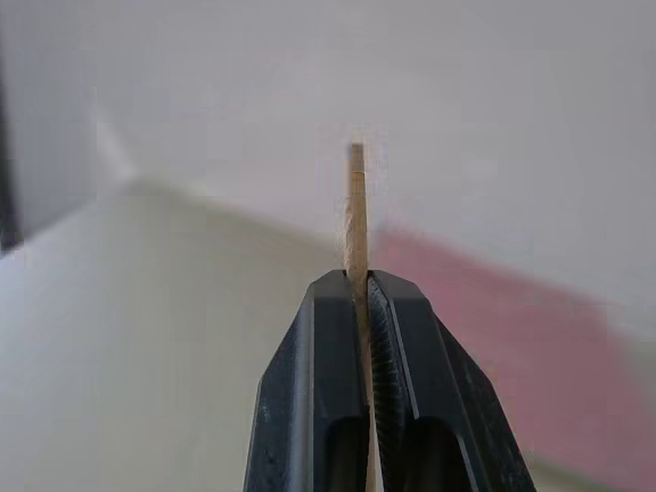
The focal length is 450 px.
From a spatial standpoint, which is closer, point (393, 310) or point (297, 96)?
point (393, 310)

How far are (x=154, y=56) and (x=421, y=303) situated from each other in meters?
0.858

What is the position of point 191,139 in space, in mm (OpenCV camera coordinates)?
(-250, -196, 821)

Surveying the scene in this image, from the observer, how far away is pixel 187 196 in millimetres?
799

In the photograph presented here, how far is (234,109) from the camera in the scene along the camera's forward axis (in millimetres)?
791

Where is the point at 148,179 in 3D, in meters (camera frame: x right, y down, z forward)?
(-0.352, -0.131, 0.872)

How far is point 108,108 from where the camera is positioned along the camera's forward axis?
0.847 meters

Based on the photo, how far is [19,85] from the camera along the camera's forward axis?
906 mm

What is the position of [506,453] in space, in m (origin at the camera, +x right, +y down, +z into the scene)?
(0.024, 0.028, 0.060)

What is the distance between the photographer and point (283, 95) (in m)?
0.779

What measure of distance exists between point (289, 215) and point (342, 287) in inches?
29.84

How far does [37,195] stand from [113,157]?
298mm

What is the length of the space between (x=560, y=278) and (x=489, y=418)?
0.853 meters

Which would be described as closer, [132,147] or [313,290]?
[313,290]

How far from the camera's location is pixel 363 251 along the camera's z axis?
0.114 meters

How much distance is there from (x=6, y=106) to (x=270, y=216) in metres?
0.633

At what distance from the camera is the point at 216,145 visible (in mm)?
816

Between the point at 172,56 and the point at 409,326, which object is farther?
the point at 172,56

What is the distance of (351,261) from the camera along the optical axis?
11.1 centimetres

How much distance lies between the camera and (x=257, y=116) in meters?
0.789

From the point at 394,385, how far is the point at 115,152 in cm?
93.9
